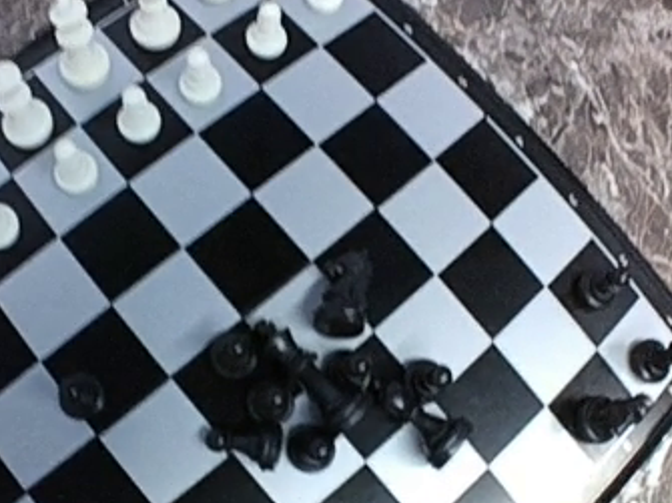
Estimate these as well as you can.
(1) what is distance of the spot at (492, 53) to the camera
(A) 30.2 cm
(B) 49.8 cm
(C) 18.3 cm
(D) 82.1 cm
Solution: (A) 30.2 cm
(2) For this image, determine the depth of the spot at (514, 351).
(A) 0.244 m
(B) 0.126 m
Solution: (A) 0.244 m
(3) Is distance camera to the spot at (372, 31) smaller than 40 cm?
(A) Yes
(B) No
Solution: (A) Yes
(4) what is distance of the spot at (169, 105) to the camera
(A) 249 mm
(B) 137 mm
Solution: (A) 249 mm
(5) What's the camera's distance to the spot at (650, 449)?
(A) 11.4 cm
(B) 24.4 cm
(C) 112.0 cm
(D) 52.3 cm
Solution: (B) 24.4 cm
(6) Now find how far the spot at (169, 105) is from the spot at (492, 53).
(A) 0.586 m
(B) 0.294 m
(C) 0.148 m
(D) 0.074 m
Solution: (C) 0.148 m
